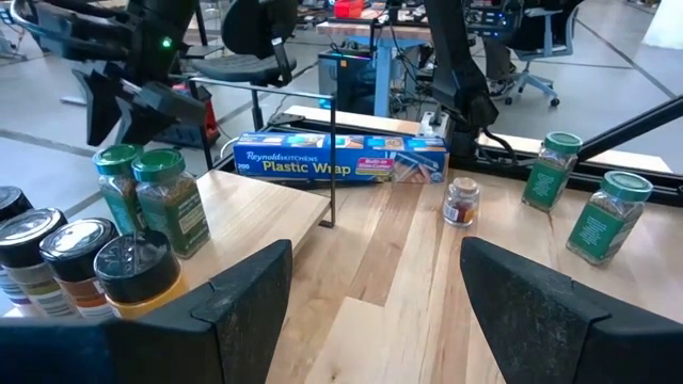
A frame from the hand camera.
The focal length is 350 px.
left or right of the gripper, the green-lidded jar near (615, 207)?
From what I can see, right.

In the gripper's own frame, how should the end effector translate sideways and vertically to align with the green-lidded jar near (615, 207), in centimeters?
The gripper should go 28.4 cm to the right and 8.5 cm down.

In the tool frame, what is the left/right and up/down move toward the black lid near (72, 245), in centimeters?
In the gripper's own frame, pointing the fingers straight at the black lid near (72, 245) calls for a shift of 19.1 cm to the left and 5.4 cm down.

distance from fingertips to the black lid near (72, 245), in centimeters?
22.4 cm.

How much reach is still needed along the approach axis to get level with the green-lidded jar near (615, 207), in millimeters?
Still 249 mm.

